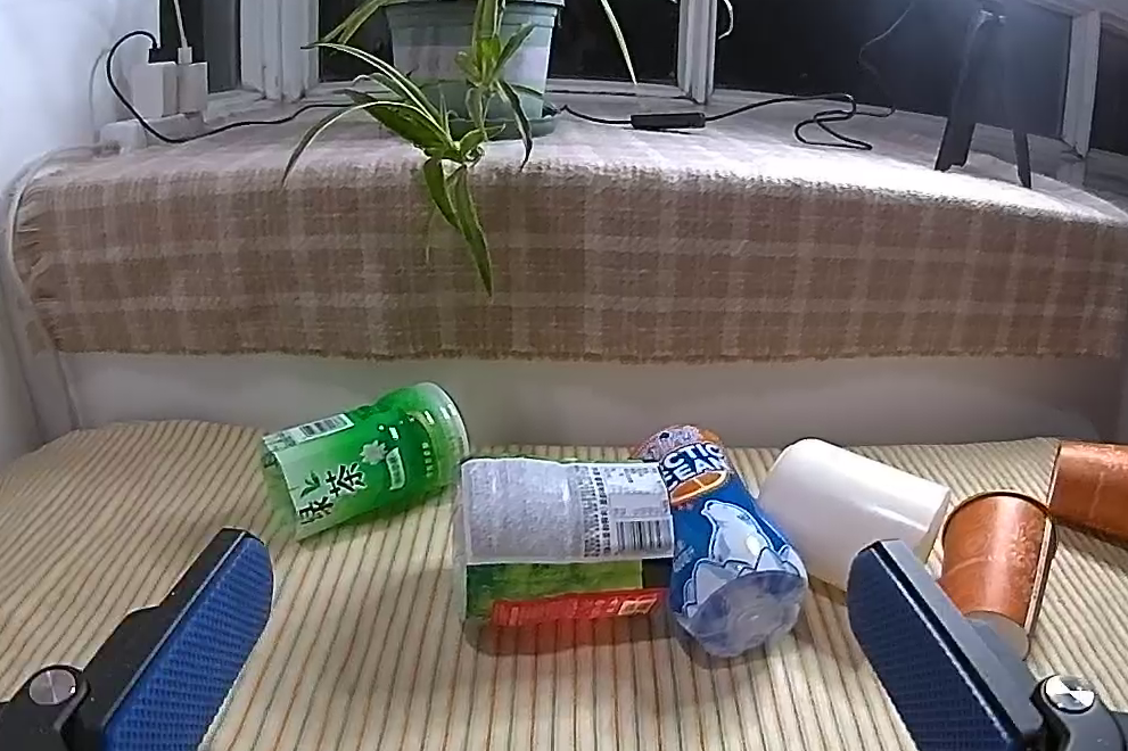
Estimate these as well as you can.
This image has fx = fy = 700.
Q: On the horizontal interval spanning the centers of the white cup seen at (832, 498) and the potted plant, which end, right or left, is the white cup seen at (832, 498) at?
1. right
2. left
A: 1. right
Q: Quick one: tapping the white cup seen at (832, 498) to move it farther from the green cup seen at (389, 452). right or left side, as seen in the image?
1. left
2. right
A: 1. left
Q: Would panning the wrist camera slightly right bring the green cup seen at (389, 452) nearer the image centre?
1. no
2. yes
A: 1. no
